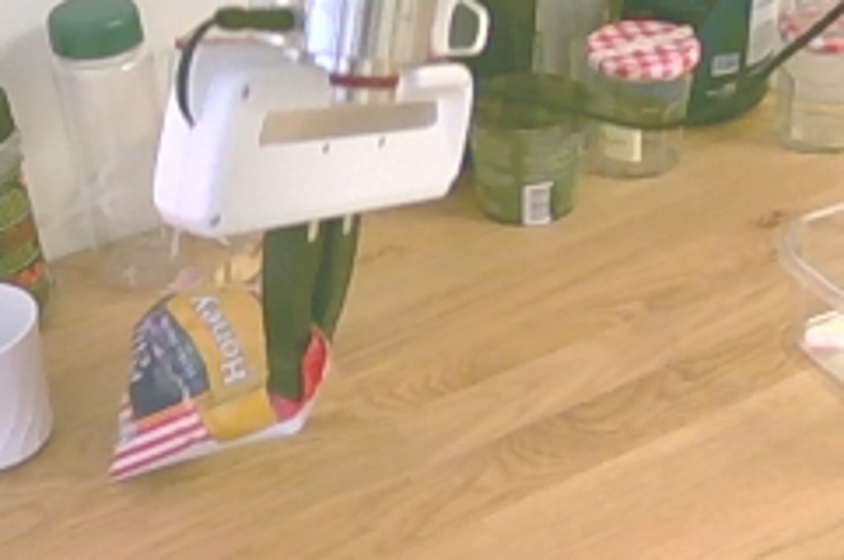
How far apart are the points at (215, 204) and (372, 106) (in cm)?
9.9
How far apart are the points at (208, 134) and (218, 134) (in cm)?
0.5
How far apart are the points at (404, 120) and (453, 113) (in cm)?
3.5
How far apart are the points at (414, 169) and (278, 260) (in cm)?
9.2
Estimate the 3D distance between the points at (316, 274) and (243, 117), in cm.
11.2
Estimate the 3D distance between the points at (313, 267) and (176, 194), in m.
0.100
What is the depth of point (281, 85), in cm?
61.7
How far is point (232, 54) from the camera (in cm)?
60.2
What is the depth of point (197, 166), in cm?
59.8
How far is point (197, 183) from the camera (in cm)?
59.9
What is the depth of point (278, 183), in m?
0.632
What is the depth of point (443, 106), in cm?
71.6
